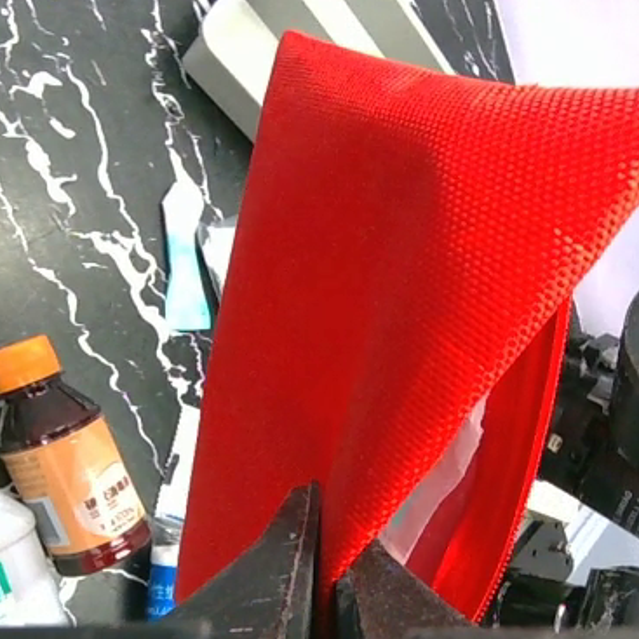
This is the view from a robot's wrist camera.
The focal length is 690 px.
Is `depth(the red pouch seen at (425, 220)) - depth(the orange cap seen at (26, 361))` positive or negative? negative
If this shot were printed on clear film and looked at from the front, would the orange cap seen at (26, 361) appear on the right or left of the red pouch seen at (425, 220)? left
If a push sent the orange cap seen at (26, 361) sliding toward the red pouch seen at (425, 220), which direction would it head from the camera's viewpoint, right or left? right
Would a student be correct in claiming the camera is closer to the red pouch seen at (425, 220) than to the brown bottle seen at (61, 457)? yes
